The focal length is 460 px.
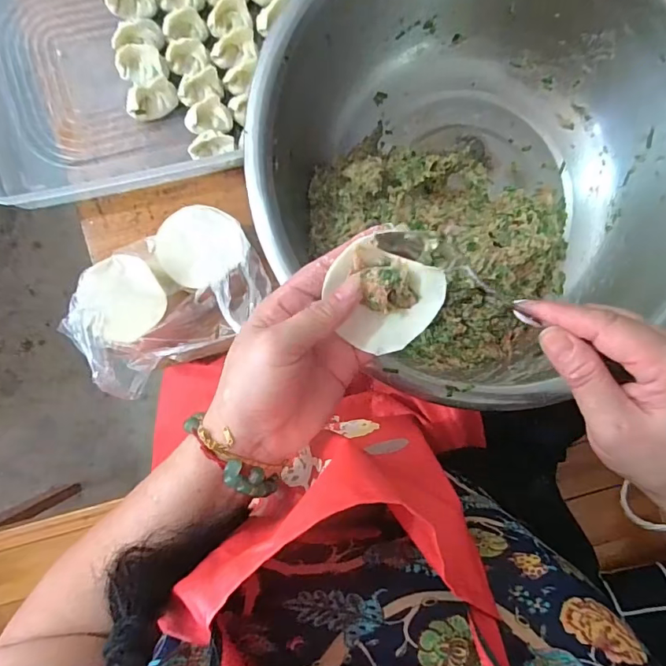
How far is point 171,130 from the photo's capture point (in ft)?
1.66

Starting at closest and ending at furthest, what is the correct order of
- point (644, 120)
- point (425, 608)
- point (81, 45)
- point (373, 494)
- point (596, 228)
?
point (373, 494), point (425, 608), point (644, 120), point (596, 228), point (81, 45)

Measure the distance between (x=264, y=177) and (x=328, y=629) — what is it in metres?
0.31

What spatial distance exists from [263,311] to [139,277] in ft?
0.65

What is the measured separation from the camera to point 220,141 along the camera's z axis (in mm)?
483

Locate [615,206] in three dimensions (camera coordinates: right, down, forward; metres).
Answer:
(0.291, -0.127, 0.462)

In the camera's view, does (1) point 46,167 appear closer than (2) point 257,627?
No

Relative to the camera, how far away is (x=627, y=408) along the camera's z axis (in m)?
0.22

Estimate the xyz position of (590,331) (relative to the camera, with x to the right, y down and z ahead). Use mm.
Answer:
(130, 0, 222)

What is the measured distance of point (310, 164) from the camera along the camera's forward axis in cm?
45.7

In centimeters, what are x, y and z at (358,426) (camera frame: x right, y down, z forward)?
(2.5, 8.3, 39.9)

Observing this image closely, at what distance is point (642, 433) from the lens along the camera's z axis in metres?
0.21

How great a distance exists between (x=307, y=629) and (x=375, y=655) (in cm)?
3.3

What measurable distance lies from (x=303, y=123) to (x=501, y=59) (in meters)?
0.22

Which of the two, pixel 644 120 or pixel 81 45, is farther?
pixel 81 45

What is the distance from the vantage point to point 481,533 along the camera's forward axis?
0.897 ft

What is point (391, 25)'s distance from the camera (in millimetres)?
449

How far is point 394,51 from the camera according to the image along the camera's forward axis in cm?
46.8

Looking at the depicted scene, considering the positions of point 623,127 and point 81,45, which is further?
point 81,45

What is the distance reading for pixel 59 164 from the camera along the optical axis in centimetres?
51.5

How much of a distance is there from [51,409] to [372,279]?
3.215 feet

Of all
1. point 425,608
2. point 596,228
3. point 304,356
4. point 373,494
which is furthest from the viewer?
point 596,228

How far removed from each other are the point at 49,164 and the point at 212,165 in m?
0.17
